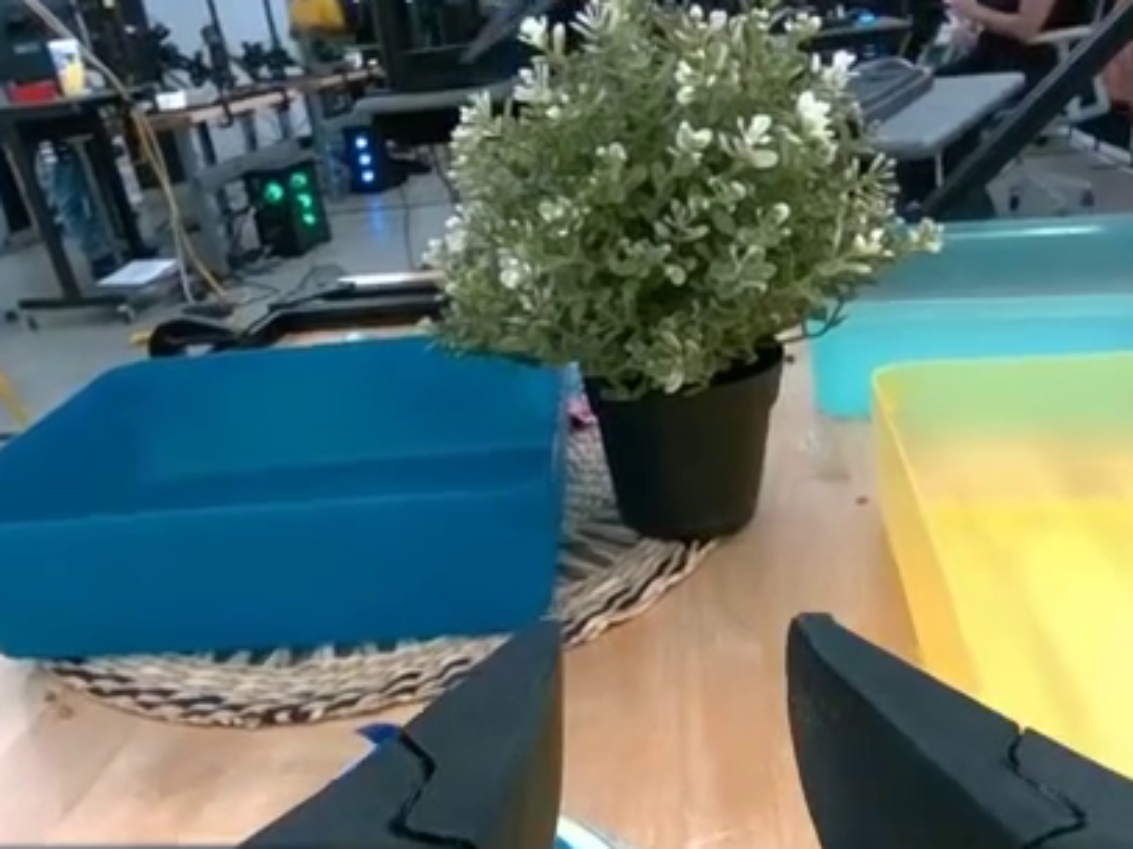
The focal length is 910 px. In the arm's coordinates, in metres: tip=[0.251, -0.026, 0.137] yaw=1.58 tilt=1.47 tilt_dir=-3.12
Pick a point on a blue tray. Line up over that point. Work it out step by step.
Blue tray: at (1131, 299)
Spot straight below the gripper: below the image
Gap right in the image ≈ 0.237 m
Gap up in the image ≈ 0.324 m
Image right, in the arm's axes = (cos(yaw), sin(yaw)) = (cos(1.58), sin(1.58)) = (-0.009, 1.000)
Image up, in the arm's axes = (-sin(yaw), cos(yaw)) = (-1.000, -0.009)
Move = gap right × image right + gap up × image up = 0.237 × (-0.009, 1.000) + 0.324 × (-1.000, -0.009) = (-0.326, 0.234) m
Target = tip + move = (0.251, -0.026) + (-0.326, 0.234) = (-0.075, 0.208) m
Distance to move = √((-0.326)² + 0.234²) = 0.401 m
Lined up to begin with (within 0.02 m)? 0.401 ≥ 0.02, so no
